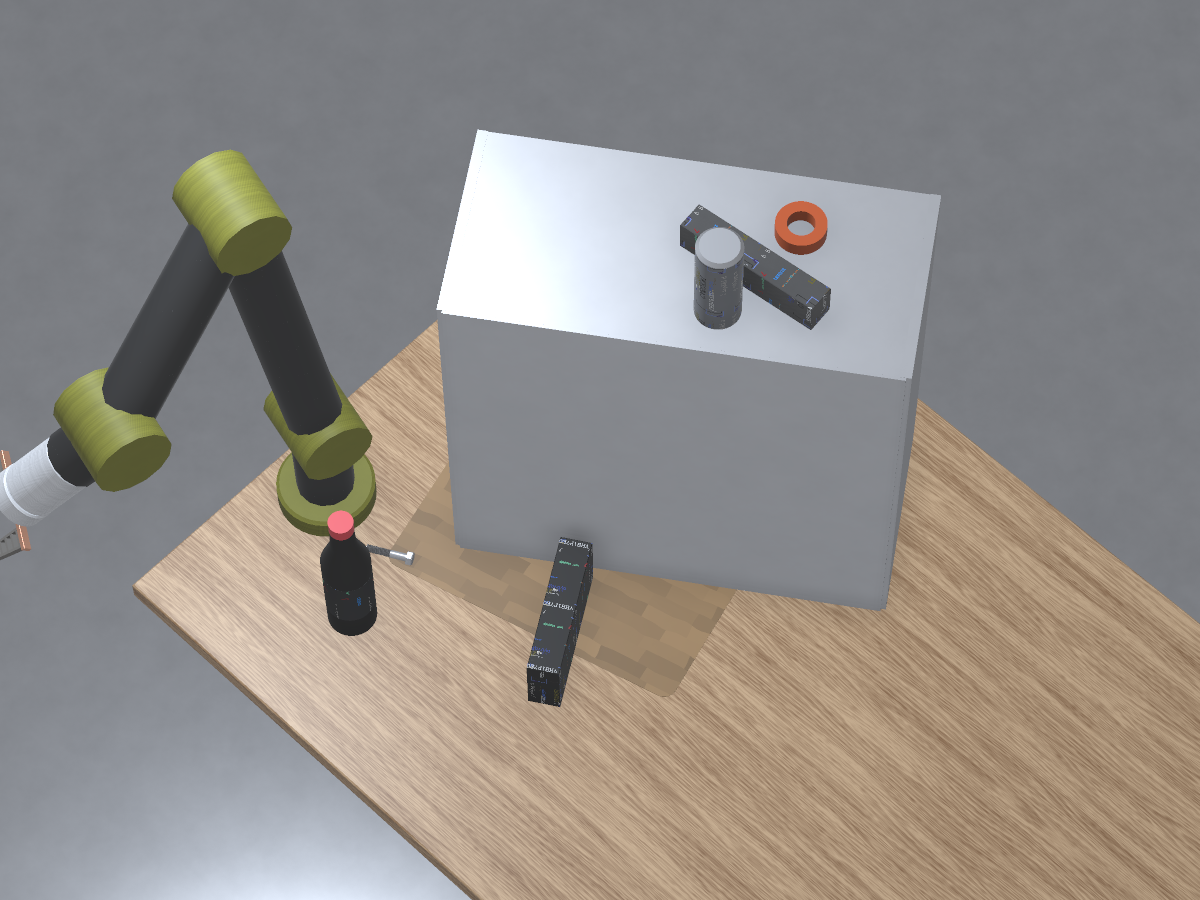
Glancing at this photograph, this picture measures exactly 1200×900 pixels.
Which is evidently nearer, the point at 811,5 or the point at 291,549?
the point at 291,549

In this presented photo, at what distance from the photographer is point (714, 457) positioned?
187.31 inches

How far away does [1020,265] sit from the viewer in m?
6.277

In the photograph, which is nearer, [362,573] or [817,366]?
[817,366]

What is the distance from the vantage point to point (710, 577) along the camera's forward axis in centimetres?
501.3

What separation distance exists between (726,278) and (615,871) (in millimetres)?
779

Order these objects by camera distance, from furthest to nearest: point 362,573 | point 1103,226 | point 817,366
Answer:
point 1103,226
point 362,573
point 817,366

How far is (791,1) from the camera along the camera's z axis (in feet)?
21.390

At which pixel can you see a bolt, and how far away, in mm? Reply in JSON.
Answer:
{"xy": [392, 554], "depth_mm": 5042}

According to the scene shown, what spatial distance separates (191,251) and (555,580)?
0.715 meters

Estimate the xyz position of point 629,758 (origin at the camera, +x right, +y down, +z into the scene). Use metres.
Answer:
(0.035, 0.364, 4.919)

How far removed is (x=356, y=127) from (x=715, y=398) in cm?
188.9

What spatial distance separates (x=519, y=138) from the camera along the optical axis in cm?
469.7

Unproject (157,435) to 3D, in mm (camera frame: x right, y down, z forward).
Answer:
(-476, -16, 4489)

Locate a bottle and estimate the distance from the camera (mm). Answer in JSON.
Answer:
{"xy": [347, 578], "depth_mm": 4878}

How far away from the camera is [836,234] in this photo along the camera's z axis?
15.193ft

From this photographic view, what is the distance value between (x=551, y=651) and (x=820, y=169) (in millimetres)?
1664

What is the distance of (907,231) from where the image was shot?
4.632 meters

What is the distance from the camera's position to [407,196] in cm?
634.6
